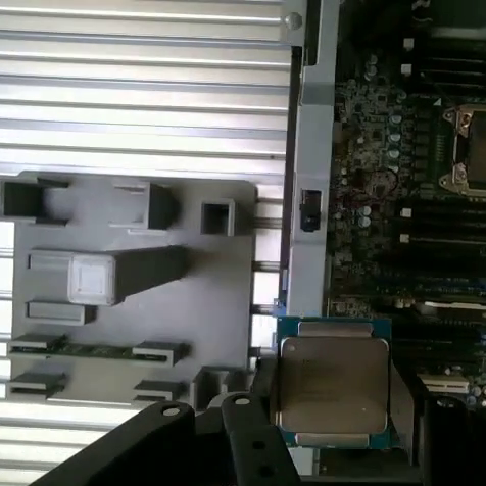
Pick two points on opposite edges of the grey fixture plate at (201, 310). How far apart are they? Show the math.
True size ≈ 21.7 cm
Edge pixels: (14, 284), (250, 294)
Apparent size = √((250 − 14)² + (294 − 284)²) = 236 px
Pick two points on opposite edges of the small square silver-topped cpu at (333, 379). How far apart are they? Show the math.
True size ≈ 3.7 cm
Edge pixels: (333, 338), (333, 433)
Apparent size = 433 − 338 = 95 px
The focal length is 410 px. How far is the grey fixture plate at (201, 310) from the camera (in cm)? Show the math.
Distance from the camera = focal length × true size ÷ apparent size = 410 × 21.7 ÷ 236 = 37.7 cm
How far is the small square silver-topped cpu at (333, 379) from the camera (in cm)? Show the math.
Distance from the camera = focal length × true size ÷ apparent size = 410 × 3.7 ÷ 95 = 16.0 cm
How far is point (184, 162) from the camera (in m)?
0.365
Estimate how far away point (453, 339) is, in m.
0.343
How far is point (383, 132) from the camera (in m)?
0.337
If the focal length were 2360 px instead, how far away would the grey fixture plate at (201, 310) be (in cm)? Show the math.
Distance from the camera = focal length × true size ÷ apparent size = 2360 × 21.7 ÷ 236 = 217.0 cm
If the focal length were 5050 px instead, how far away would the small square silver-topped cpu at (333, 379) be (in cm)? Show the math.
Distance from the camera = focal length × true size ÷ apparent size = 5050 × 3.7 ÷ 95 = 196.7 cm
